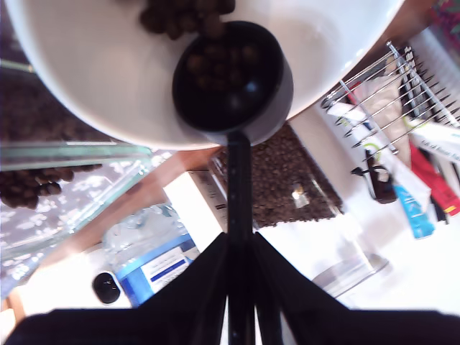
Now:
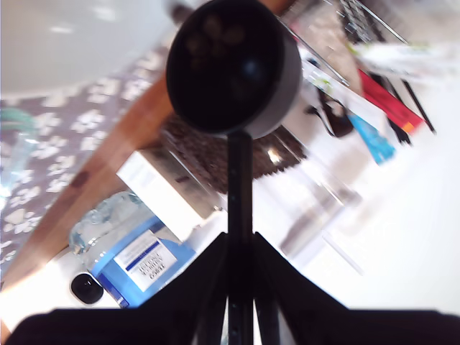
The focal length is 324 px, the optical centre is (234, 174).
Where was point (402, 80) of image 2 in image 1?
[451, 163]
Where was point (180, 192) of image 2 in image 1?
[217, 218]
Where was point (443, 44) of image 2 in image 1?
out of view
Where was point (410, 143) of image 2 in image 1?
[448, 224]
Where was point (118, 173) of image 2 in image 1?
[164, 187]
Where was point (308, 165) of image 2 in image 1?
[342, 219]
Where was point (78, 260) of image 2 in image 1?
[106, 259]
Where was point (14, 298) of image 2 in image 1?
[38, 280]
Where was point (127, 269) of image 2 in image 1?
[151, 280]
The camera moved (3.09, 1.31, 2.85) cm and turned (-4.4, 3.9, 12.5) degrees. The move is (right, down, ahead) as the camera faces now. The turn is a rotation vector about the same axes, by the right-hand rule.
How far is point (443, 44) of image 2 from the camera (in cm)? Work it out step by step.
Same point in image 1: out of view, so can't triangulate
Depth by eye ≈ 40.8 cm
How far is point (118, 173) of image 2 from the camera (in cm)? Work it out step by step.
Same point in image 1: (164, 187)
Lens distortion: small
Corrected for the turn = (164, 187) rotated by (4.4, -3.9, -12.5) degrees = (143, 180)
Shift in x = 143 − 118 = 25 px
Pixels from centre = 143 − 234 = -91 px
Depth = (focal length × move right − pixels from centre × move ahead) ÷ shift = (324 × 3.09 − (-91) × 2.85) ÷ 25 = (1001.16 − (-259.35)) ÷ 25 = 1260.51 ÷ 25 = 50.4 cm
